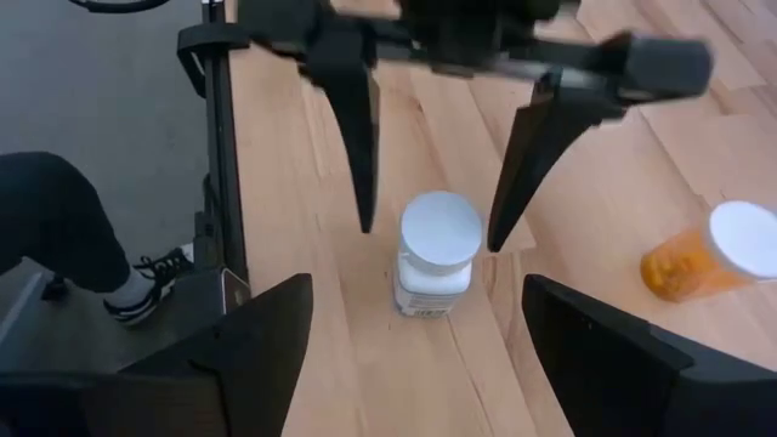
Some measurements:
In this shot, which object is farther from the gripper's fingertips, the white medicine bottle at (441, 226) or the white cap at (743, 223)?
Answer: white cap
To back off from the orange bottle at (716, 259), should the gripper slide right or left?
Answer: left
